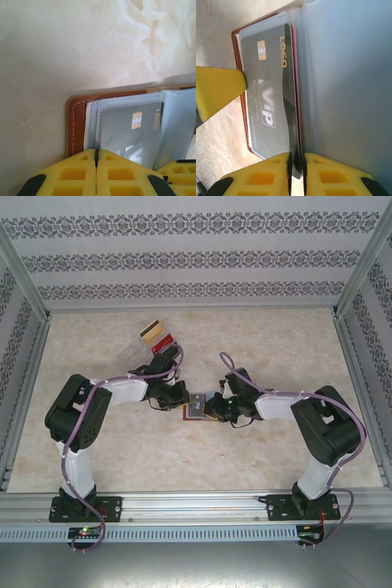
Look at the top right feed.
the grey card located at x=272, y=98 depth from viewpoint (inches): 4.1
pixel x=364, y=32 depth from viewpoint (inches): 2.4
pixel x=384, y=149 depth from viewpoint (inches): 2.5
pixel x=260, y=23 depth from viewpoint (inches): 3.8
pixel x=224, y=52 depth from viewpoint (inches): 5.9
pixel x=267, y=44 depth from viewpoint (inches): 3.8
